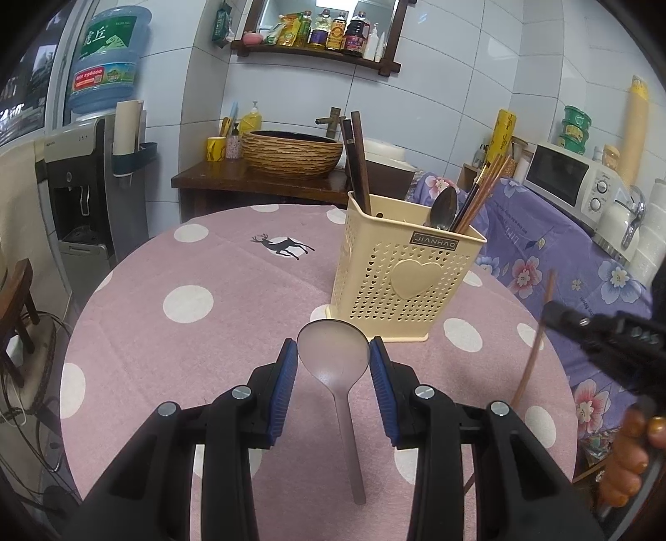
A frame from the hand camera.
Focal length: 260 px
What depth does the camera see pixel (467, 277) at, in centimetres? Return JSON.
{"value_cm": 48.6}
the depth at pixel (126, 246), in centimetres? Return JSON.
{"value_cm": 69.7}
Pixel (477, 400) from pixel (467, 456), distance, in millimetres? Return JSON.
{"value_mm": 74}
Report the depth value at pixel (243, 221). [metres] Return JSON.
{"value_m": 0.489}
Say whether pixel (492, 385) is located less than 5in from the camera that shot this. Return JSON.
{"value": false}
